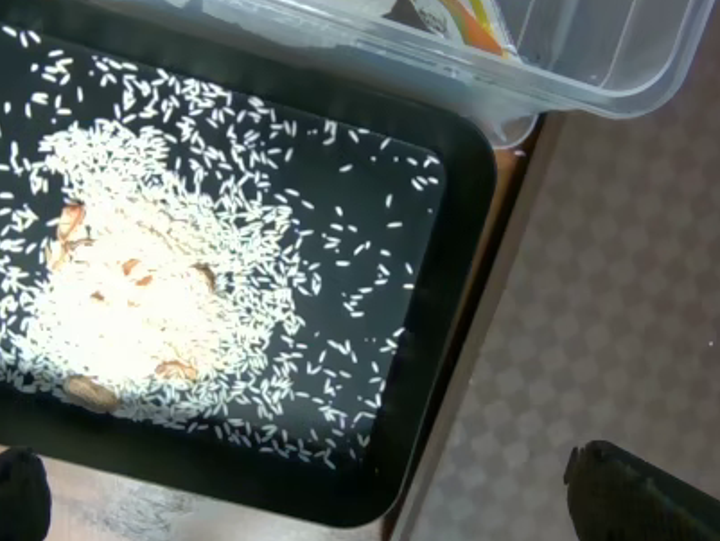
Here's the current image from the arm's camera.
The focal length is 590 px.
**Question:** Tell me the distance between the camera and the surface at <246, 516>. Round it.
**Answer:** 12 in

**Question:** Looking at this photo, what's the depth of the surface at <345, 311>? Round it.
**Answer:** 11 in

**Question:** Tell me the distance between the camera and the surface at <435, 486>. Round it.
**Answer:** 12 in

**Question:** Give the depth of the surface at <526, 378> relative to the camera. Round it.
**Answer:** 12 in

